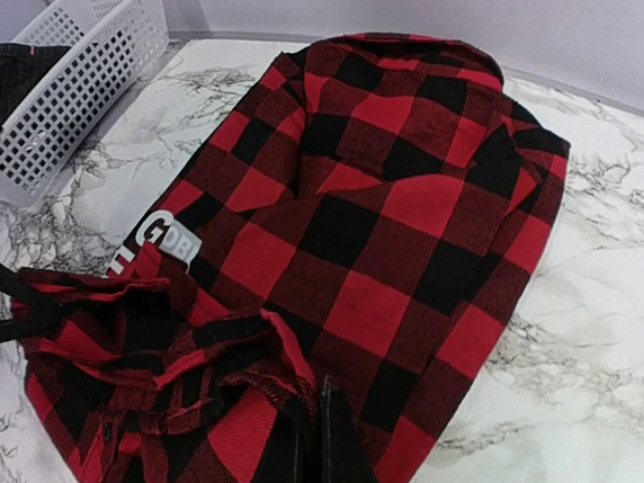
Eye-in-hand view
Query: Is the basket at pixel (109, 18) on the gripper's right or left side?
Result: Easy: left.
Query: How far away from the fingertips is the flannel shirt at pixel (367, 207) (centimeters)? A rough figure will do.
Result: It measures 16 cm.
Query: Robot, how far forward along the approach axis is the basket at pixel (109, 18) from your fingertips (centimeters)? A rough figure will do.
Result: Looks like 32 cm.
